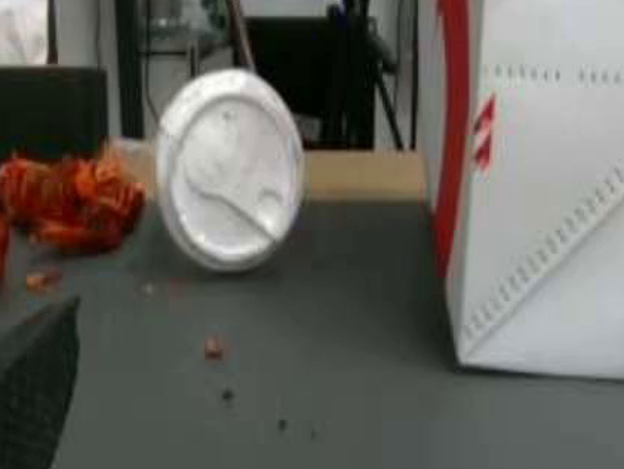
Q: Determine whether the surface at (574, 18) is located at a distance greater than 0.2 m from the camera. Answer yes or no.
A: yes
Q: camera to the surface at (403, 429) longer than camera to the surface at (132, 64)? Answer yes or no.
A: no
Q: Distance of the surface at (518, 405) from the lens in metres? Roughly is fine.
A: 0.27
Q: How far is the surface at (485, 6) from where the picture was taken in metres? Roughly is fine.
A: 0.28
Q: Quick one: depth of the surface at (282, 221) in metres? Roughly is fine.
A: 0.42
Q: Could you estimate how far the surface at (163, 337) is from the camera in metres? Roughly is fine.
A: 0.35
